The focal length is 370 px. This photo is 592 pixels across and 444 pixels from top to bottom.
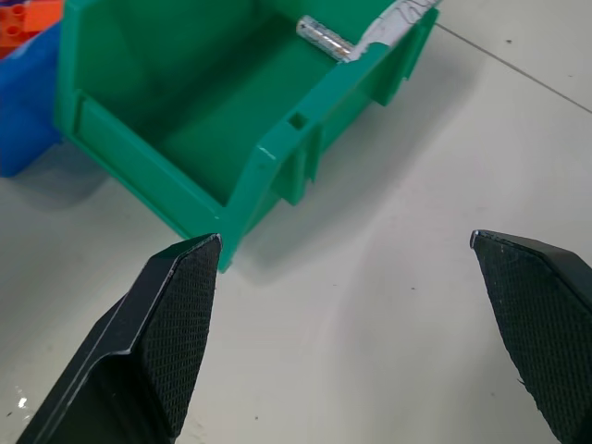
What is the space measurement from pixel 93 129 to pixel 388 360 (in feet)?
0.618

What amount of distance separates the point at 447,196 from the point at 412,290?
0.068 m

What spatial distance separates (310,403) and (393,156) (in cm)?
15.3

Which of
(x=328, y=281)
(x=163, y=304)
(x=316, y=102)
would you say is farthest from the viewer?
(x=328, y=281)

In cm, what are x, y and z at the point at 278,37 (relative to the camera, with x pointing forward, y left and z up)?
(26.2, 0.9, 13.3)

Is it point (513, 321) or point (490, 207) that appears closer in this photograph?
point (513, 321)

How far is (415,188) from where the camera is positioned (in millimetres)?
227

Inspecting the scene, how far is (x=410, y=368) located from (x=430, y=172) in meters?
0.121

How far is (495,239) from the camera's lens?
91 millimetres

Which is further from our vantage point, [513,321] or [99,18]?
[99,18]

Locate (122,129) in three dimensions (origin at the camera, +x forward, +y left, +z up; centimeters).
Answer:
(17.6, 8.2, 4.5)

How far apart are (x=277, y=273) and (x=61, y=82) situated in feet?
0.470

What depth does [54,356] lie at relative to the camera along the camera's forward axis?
6.87 inches

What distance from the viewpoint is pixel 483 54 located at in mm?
277

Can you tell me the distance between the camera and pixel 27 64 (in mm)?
164

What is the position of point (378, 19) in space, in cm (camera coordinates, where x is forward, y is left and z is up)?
(17.5, -4.2, 9.8)

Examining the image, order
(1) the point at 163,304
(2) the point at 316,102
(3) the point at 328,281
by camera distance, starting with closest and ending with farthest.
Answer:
(1) the point at 163,304, (2) the point at 316,102, (3) the point at 328,281

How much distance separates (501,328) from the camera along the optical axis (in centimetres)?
8.9

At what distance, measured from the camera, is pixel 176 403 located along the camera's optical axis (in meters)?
0.069

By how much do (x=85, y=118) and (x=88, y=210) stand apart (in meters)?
0.049

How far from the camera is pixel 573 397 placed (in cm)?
6.5

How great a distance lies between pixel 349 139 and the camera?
237mm

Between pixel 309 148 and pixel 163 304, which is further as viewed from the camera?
pixel 309 148
